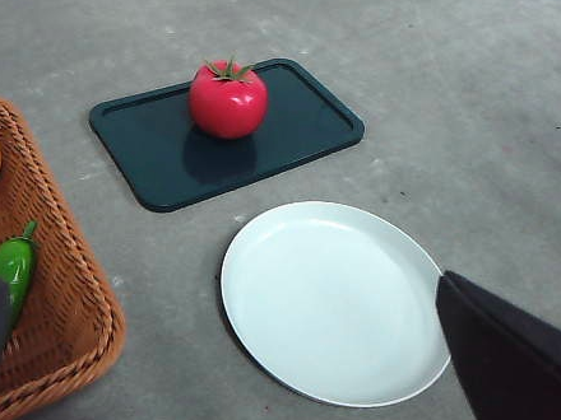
<question>The tomato at (226, 94) vs. the green pepper: which is closer to the gripper fingertips?</question>
<answer>the green pepper</answer>
<question>To place the green pepper at the dark tray at (175, 167), which direction across the image would it travel, left or right?</question>
<answer>right</answer>
<question>Vertically in the frame, which direction is the green pepper from the dark tray at (175, 167): down or up?</question>
<answer>down</answer>
<question>If the gripper moves 0.2 m forward, will its fingertips overshoot the dark tray at (175, 167)? (Y/N)</question>
<answer>N</answer>
